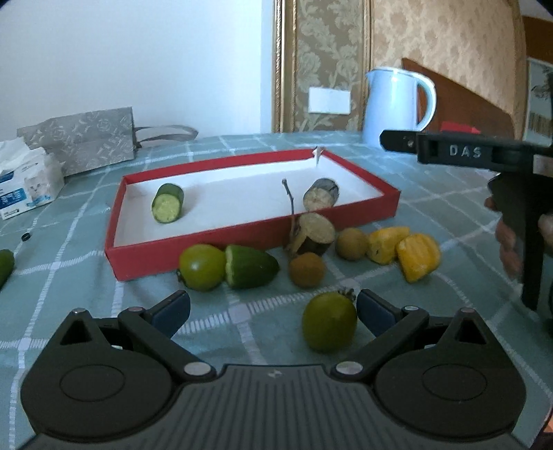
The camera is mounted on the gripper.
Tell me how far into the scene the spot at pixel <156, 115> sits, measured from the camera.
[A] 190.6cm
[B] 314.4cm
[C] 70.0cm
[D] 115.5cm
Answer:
C
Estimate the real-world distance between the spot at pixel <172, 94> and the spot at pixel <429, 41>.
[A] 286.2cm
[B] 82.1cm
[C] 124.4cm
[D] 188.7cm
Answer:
C
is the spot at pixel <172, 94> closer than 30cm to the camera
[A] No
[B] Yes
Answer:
A
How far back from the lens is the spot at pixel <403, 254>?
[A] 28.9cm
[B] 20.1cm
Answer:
B
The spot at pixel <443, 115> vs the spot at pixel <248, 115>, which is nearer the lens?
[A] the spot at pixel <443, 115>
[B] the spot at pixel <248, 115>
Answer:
B
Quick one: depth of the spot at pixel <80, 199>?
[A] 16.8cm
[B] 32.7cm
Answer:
B
